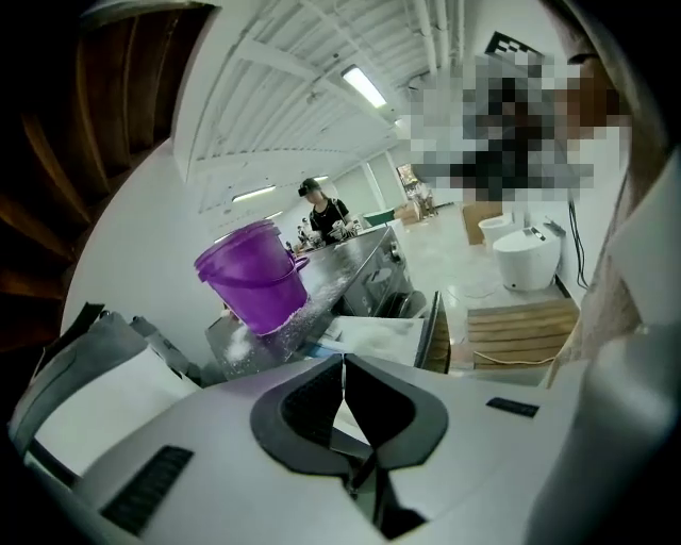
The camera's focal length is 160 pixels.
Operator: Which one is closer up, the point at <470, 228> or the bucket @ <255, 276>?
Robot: the bucket @ <255, 276>
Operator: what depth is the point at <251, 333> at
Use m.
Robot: 0.287 metres
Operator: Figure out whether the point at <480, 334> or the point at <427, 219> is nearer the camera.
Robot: the point at <480, 334>
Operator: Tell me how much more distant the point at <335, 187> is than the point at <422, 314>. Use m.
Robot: 5.125 metres
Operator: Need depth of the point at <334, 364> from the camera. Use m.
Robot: 0.094 metres
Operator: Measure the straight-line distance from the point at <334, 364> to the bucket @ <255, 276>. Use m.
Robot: 0.187 metres
